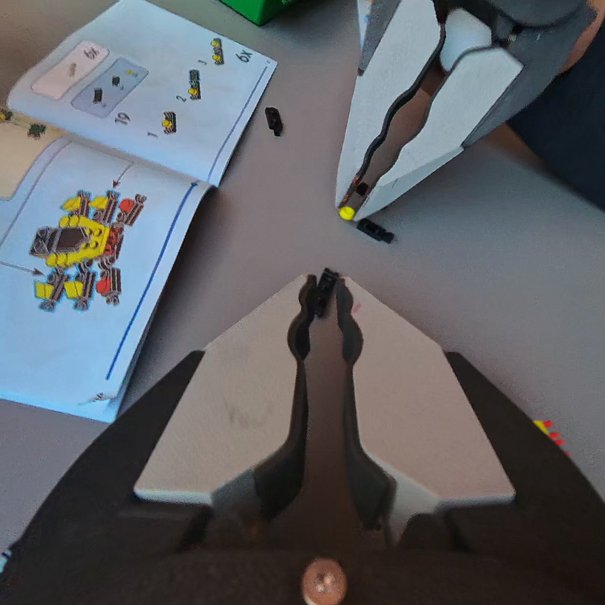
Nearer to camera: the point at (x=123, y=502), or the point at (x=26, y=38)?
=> The point at (x=123, y=502).
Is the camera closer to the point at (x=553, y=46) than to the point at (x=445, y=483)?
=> No.
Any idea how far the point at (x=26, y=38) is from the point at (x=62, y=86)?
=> Around 46 mm.
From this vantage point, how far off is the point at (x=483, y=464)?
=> Around 66 mm.
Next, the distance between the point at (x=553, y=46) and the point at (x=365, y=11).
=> Around 248 mm.
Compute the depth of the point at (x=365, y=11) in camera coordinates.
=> Around 356 mm.
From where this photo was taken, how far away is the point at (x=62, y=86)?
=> Around 210 mm.
